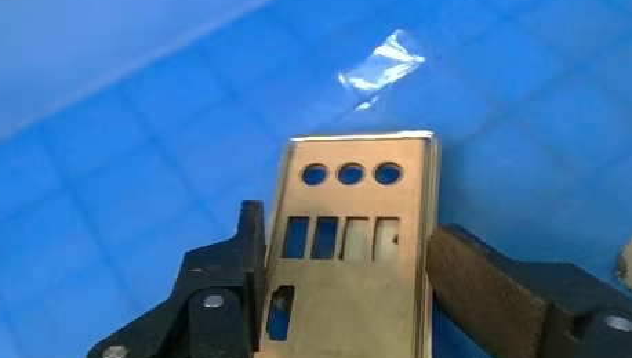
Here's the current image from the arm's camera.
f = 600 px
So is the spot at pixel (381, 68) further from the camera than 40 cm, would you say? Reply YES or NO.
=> NO
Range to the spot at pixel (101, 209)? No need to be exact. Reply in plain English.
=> The spot at pixel (101, 209) lies at roughly 22 cm from the camera.
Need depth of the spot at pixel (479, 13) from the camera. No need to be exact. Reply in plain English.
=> The spot at pixel (479, 13) has a depth from the camera of 26 cm.
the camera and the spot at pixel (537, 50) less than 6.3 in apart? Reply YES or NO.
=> NO
